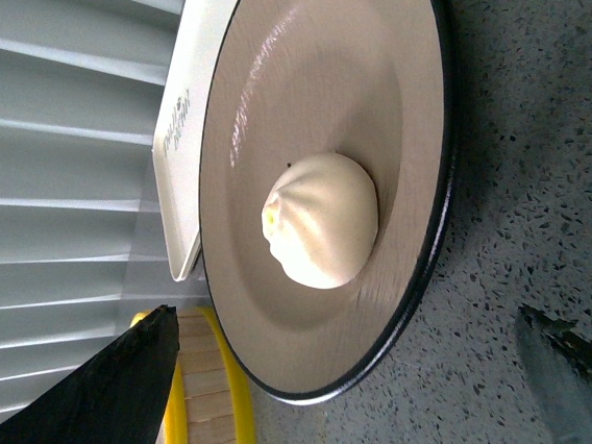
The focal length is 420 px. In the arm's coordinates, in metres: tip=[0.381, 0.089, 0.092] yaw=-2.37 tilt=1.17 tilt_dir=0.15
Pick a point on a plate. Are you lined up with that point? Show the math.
Plate: pixel (336, 63)
Spot straight below the gripper: (530, 300)
Error right in the picture ≈ -0.086 m
Error up in the picture ≈ 0.107 m
Picture right, in the arm's axes = (cos(yaw), sin(yaw)) = (cos(-2.37), sin(-2.37)) = (-0.717, -0.697)
Picture up, in the arm's axes = (-sin(yaw), cos(yaw)) = (0.697, -0.717)
Move = error right * picture right + error up * picture up = -0.086 * (-0.717, -0.697) + 0.107 * (0.697, -0.717) = (0.136, -0.017) m
New position = tip + move = (0.381, 0.089) + (0.136, -0.017) = (0.517, 0.072) m
Distance to move = sqrt(0.136^2 + (-0.017)^2) = 0.137 m
Lined up (within 0.02 m)? 0.137 >= 0.02, so no
